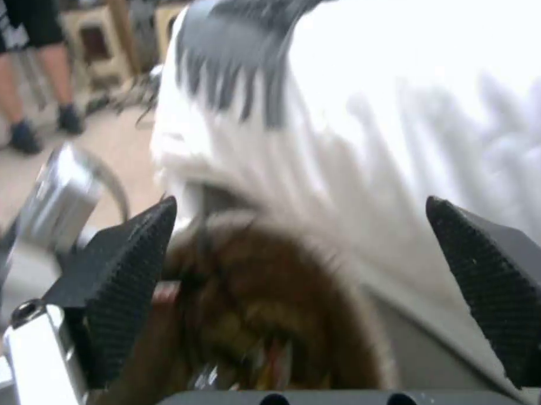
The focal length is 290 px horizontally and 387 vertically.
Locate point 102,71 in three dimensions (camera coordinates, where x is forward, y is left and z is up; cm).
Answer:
(218.0, 126.6, 74.0)

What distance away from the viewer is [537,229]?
0.775 feet

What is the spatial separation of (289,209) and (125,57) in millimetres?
2272

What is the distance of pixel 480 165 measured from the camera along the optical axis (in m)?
0.258

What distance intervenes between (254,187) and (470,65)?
375 millimetres

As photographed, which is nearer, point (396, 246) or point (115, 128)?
point (396, 246)

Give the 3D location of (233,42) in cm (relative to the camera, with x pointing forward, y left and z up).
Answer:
(51.7, 6.5, 21.6)

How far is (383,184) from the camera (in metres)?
0.328

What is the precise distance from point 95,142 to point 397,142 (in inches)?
63.84

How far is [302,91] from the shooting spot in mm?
395

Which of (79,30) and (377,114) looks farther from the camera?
(79,30)

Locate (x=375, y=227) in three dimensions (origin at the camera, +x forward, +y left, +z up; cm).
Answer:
(35.6, -13.1, -2.3)

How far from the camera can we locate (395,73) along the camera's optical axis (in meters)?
0.300

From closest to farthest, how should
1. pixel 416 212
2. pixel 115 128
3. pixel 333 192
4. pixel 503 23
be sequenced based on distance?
pixel 503 23
pixel 416 212
pixel 333 192
pixel 115 128

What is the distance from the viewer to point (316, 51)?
0.372 metres

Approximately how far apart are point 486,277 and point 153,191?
1203mm

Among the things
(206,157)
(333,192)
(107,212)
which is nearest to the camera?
(333,192)

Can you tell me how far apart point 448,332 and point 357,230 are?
13.9cm

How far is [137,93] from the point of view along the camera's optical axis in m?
2.024

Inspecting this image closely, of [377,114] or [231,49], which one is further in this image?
[231,49]

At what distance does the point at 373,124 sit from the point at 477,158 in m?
0.104

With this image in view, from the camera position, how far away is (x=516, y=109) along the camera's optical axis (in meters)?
0.233

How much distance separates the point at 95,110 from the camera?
1.854 meters
